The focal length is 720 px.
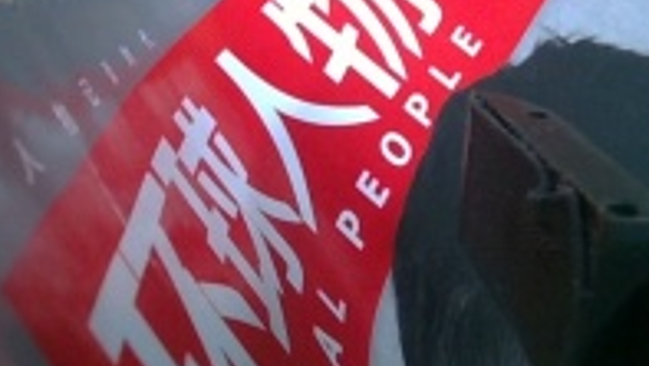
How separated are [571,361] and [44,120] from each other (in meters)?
0.065

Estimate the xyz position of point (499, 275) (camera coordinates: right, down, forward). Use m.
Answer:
(0.020, 0.011, 0.088)

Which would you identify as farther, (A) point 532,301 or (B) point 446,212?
(B) point 446,212

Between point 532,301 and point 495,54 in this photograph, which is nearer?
point 532,301

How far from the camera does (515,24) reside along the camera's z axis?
0.442 feet

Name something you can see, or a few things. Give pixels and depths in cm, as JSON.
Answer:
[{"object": "curled-up cover", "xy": [314, 44], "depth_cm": 11.0}]

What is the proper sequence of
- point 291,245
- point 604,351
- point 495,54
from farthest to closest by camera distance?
1. point 495,54
2. point 291,245
3. point 604,351

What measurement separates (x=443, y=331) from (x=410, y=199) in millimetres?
18

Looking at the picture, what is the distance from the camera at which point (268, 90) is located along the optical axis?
100 mm

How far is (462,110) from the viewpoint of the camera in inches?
4.72

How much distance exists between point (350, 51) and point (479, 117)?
1.14 inches

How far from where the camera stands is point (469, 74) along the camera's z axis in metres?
0.125

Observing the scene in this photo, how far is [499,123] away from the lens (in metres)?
0.089

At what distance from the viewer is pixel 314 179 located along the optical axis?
0.327 feet

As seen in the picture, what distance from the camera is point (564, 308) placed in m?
0.075

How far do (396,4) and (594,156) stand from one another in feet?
0.171

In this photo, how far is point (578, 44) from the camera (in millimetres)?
141

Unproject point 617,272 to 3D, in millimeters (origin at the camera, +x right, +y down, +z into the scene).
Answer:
(27, 8, 71)
